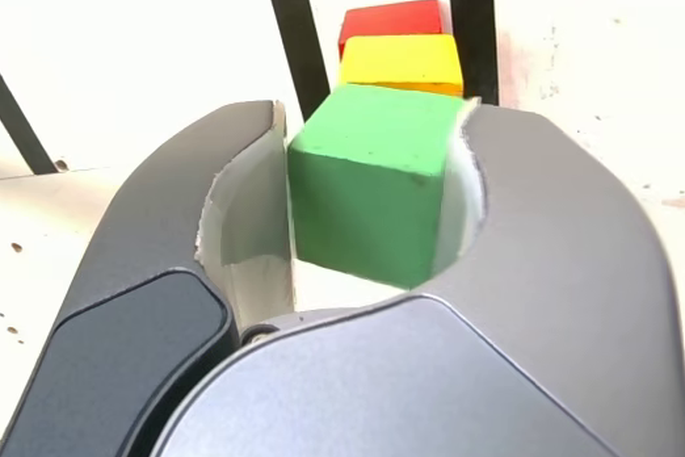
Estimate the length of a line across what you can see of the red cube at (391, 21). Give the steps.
Physical size ≈ 4.4 cm
Opposite edges: (340, 35), (439, 10)
Apparent size = √((439 - 340)² + (35 - 10)²) = 102 px
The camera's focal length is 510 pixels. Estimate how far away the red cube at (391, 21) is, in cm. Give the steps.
Depth = focal length · physical size / apparent size = 510 · 4.4 / 102 = 22.0 cm
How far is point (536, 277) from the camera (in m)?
0.063
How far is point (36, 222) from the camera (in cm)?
36.6
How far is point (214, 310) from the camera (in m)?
0.068
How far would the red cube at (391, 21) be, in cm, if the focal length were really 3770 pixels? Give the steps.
Depth = focal length · physical size / apparent size = 3770 · 4.4 / 102 = 162.6 cm
